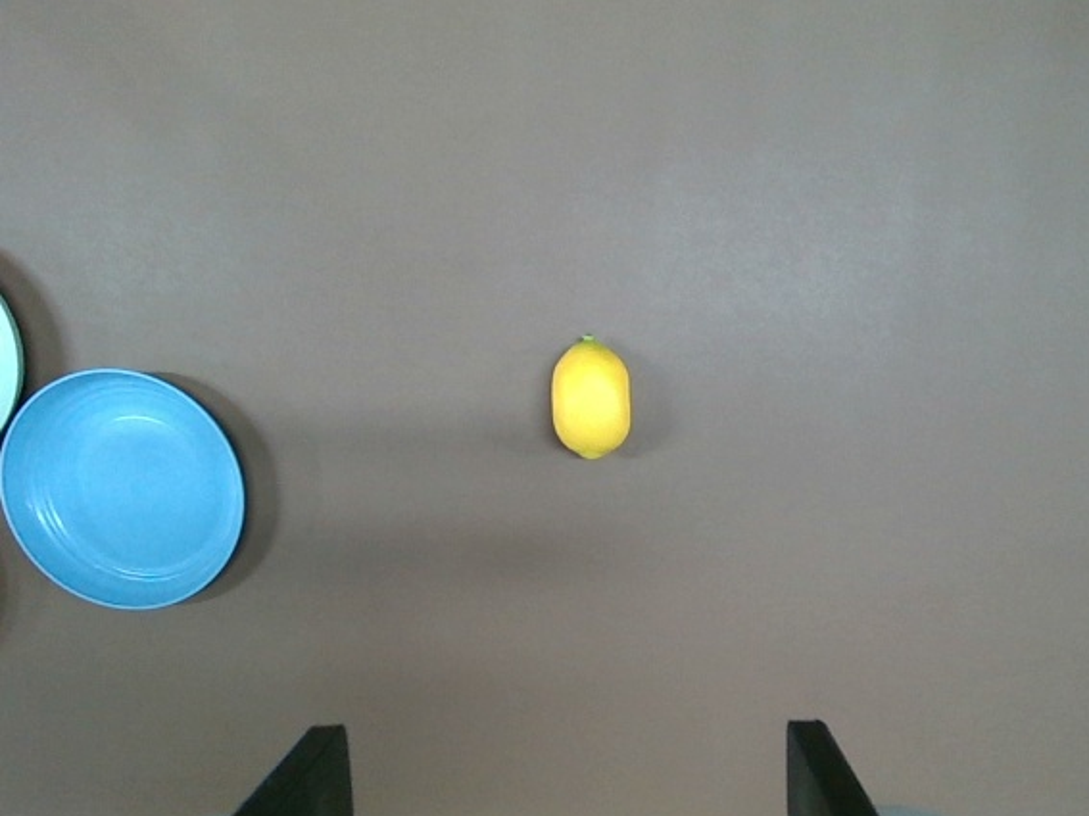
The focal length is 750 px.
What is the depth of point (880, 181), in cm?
56.5
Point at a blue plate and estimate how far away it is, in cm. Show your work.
Location: (121, 482)
Edges: (121, 371), (121, 607)
Span in the image = 607 - 371 = 236 px
Actual span ~ 19.7 cm
Depth = focal length * actual span / span in the image = 750 * 19.7 / 236 = 62.6 cm
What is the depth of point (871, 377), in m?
0.590
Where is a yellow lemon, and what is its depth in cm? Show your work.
Location: (590, 386)
Edges: (591, 336), (591, 457)
Span in the image = 457 - 336 = 121 px
Actual span ~ 9.1 cm
Depth = focal length * actual span / span in the image = 750 * 9.1 / 121 = 56.4 cm
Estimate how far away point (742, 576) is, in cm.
62.1
